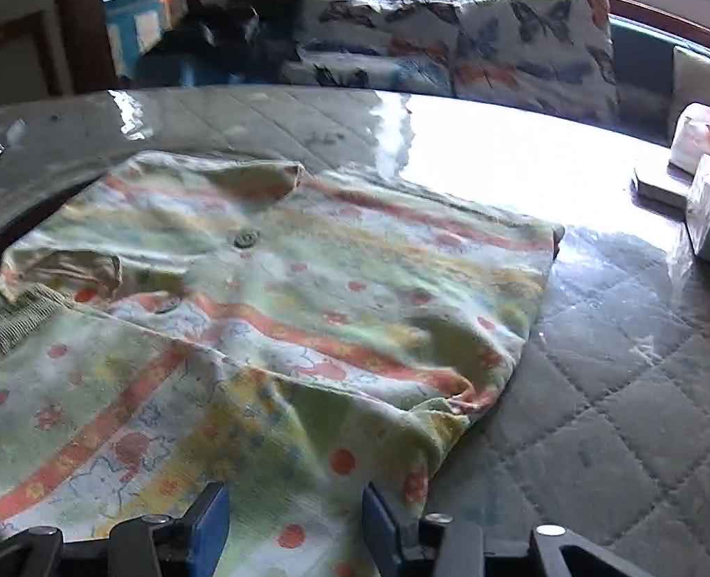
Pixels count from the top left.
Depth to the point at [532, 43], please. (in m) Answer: 1.559m
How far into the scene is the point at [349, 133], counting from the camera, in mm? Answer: 440mm
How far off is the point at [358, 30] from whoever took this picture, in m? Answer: 1.674m
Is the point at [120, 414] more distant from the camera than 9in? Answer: nope
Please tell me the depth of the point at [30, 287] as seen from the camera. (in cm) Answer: 24.8cm
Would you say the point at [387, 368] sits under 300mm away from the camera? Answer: yep
